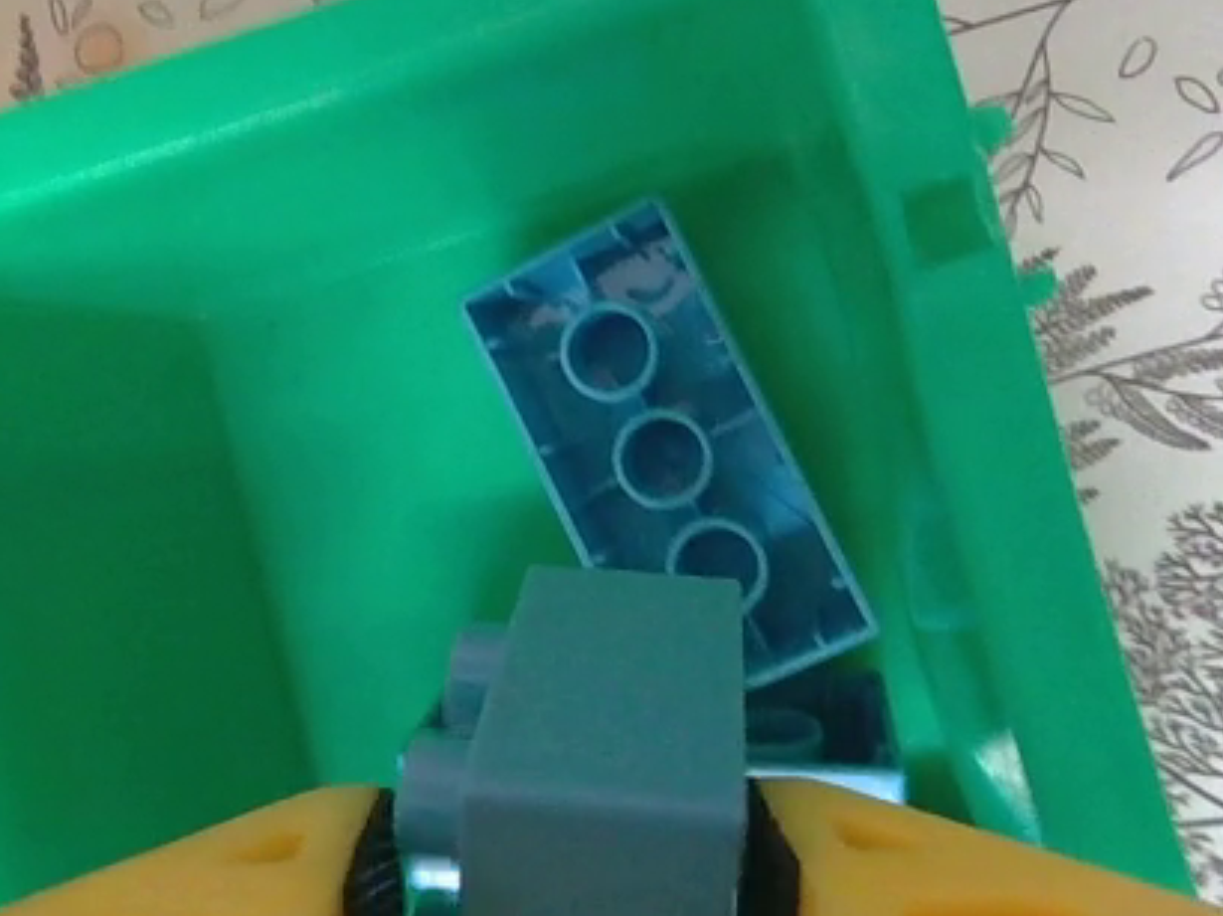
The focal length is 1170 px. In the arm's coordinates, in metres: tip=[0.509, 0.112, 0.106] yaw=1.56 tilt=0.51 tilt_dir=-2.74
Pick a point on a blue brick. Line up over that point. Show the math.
Blue brick: at (595, 747)
Where the gripper would land: (569, 836)
Gap right in the picture ≈ 0.005 m
Gap up in the picture ≈ 0.011 m
Picture right, in the arm's axes = (cos(yaw), sin(yaw)) = (cos(1.56), sin(1.56)) = (0.011, 1.000)
Picture up, in the arm's axes = (-sin(yaw), cos(yaw)) = (-1.000, 0.011)
Move = gap right × picture right + gap up × picture up = 0.005 × (0.011, 1.000) + 0.011 × (-1.000, 0.011) = (-0.011, 0.005) m
New position = tip + move = (0.509, 0.112) + (-0.011, 0.005) = (0.498, 0.117) m
Distance to move = √((-0.011)² + 0.005²) = 0.012 m
Lined up before moving (within 0.02 m)? 0.012 < 0.02, so yes
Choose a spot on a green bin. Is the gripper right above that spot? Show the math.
Green bin: at (40, 365)
Where the gripper would land: (569, 836)
Gap right in the picture ≈ -0.073 m
Gap up in the picture ≈ 0.041 m
Picture right, in the arm's axes = (cos(yaw), sin(yaw)) = (cos(1.56), sin(1.56)) = (0.011, 1.000)
Picture up, in the arm's axes = (-sin(yaw), cos(yaw)) = (-1.000, 0.011)
Move = gap right × picture right + gap up × picture up = -0.073 × (0.011, 1.000) + 0.041 × (-1.000, 0.011) = (-0.042, -0.073) m
New position = tip + move = (0.509, 0.112) + (-0.042, -0.073) = (0.467, 0.039) m
Distance to move = √((-0.042)² + (-0.073)²) = 0.084 m
Lined up (within 0.02 m)? 0.084 ≥ 0.02, so no
